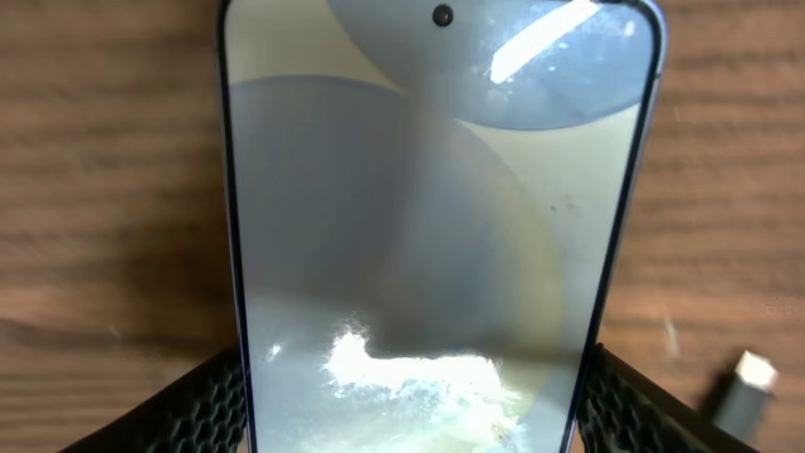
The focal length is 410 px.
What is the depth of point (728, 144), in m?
0.09
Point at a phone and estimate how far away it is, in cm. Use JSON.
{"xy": [437, 121], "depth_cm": 6.6}
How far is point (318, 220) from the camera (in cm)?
7.2
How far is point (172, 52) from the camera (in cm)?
7.3
